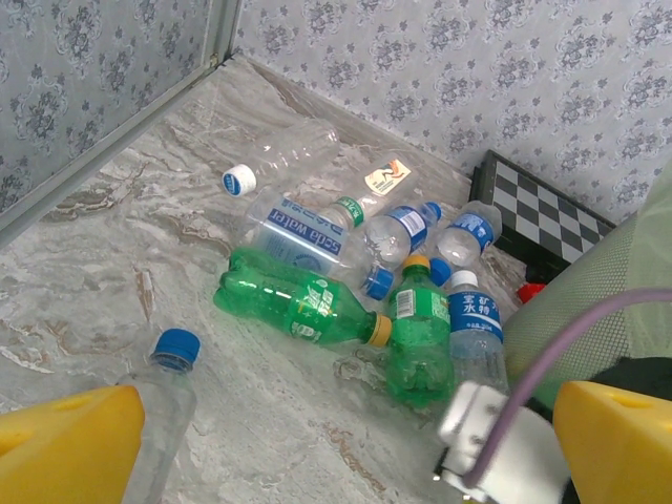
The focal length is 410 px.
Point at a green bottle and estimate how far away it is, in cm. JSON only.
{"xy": [299, 299], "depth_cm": 34.8}
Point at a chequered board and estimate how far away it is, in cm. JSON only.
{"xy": [541, 215], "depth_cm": 63.1}
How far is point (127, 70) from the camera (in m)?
0.488
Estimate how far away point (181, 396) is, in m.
0.318
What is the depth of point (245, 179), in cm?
43.0
